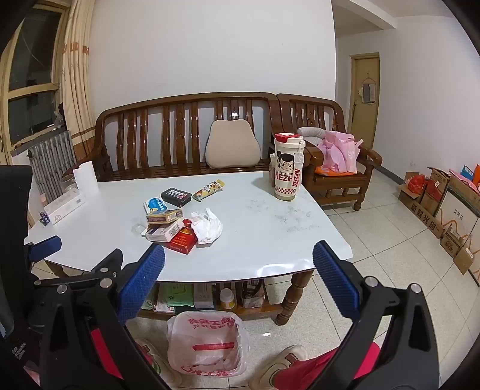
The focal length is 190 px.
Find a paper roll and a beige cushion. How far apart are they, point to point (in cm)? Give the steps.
Paper roll: at (85, 178), depth ≈ 53.9 cm
Beige cushion: at (232, 145), depth ≈ 134.7 cm
Gap across the image ≈ 62.6 cm
Depth gap = 134.7 - 53.9 = 80.8 cm
Straight-line distance = √(gap across the image² + depth gap²) = √(62.6² + 80.8²) = 102.2 cm
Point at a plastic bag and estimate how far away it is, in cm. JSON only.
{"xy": [207, 341], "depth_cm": 54.7}
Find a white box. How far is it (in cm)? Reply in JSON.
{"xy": [202, 290], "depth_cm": 56.5}
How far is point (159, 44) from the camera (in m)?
1.094
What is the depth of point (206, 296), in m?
0.543
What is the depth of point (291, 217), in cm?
47.4
